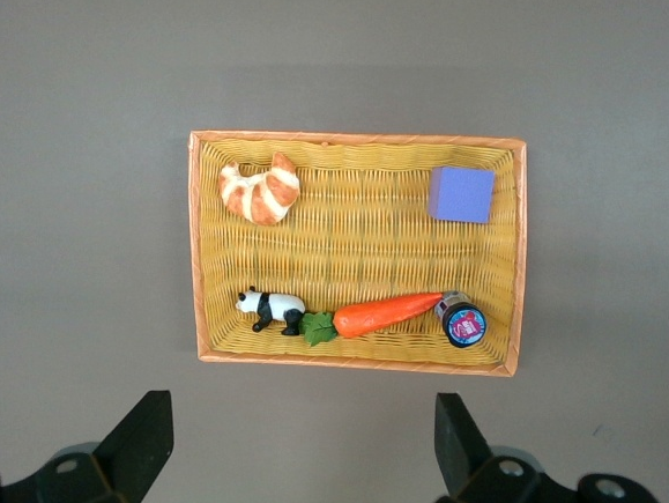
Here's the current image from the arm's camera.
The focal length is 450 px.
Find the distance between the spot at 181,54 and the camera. 0.578m
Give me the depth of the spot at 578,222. 0.580m
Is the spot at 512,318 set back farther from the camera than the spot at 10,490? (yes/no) yes
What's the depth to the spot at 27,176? 0.606m
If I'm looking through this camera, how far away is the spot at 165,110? 0.587m
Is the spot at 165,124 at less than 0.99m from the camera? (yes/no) yes
